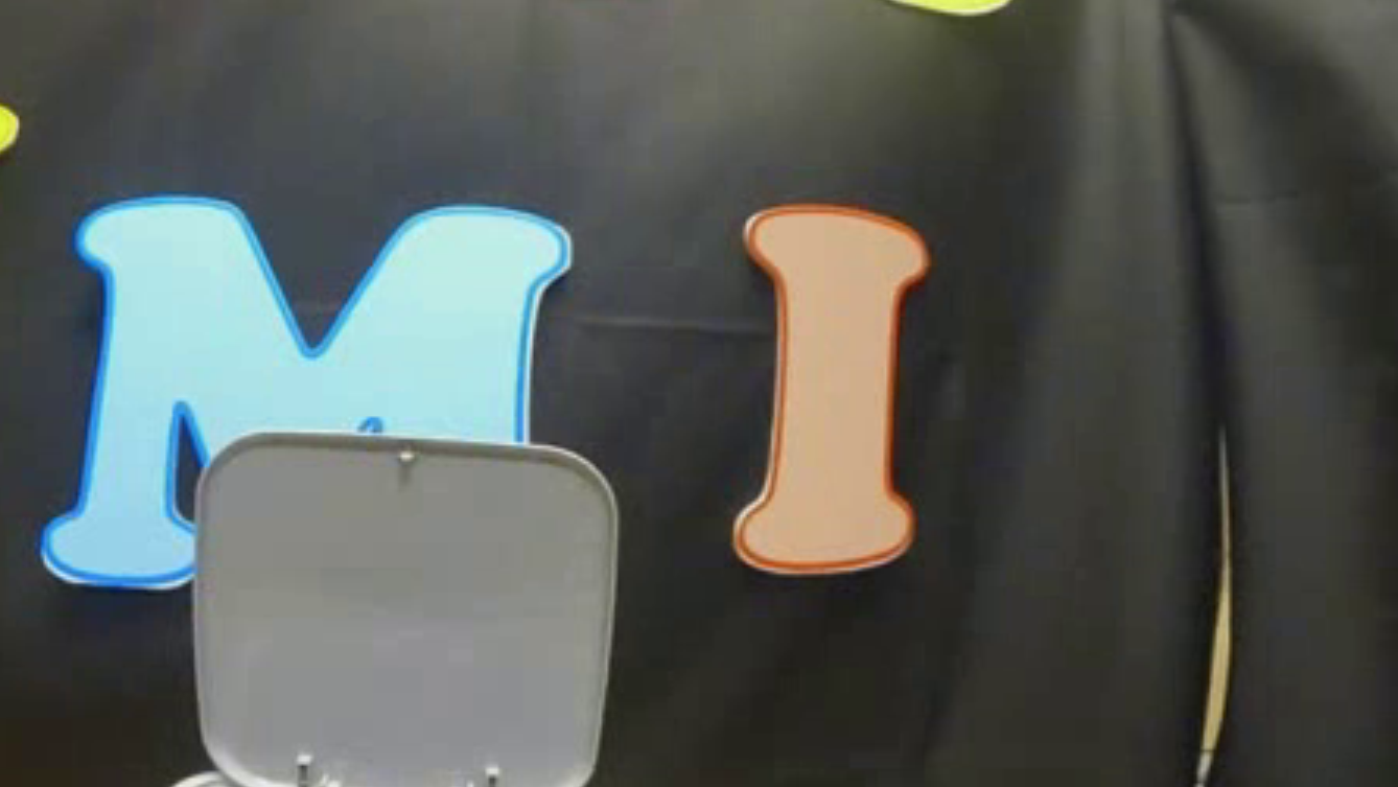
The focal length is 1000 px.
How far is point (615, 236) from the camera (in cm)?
71.7
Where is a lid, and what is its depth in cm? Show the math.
Position in the image: (399, 556)
Opposite edges: (194, 609), (607, 636)
Span in the image = √((607 − 194)² + (636 − 609)²) = 414 px
Real span ≈ 20.2 cm
Depth = focal length × real span / span in the image = 1000 × 20.2 / 414 = 48.8 cm
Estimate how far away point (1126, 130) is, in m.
0.77
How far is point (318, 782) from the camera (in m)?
0.47
